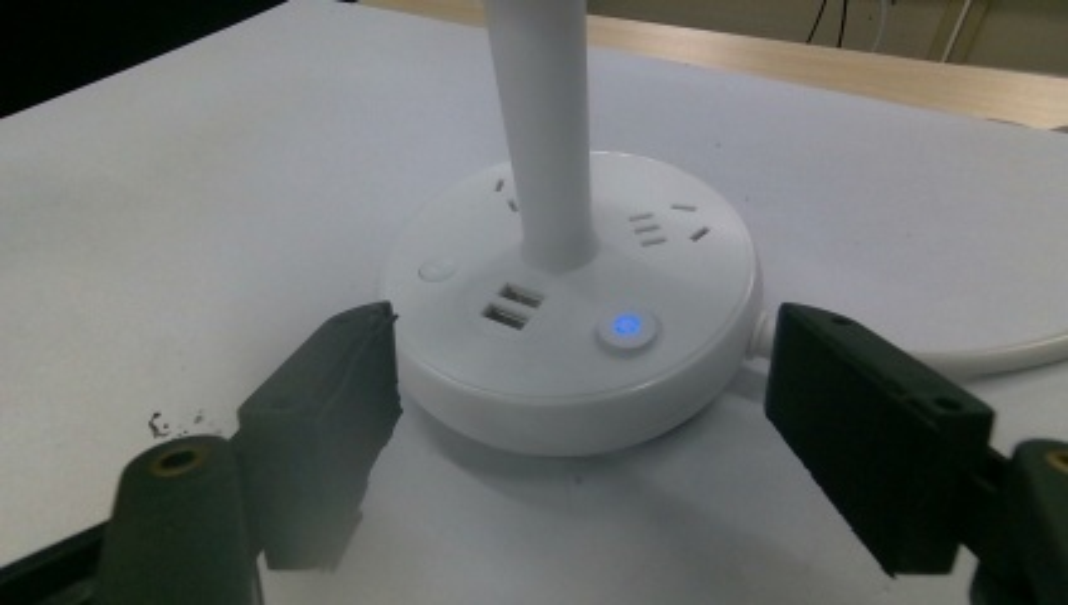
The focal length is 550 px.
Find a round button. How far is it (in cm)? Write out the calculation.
Location: (628, 328)
Opposite edges: (598, 330), (658, 330)
Size in pixels = 658 - 598 = 60 px
Physical size ≈ 1.5 cm
Distance from the camera = focal length × physical size / size in pixels = 550 × 1.5 / 60 = 13.8 cm
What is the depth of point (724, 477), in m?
0.14
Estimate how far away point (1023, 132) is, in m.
0.23
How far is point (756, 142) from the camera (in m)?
0.25
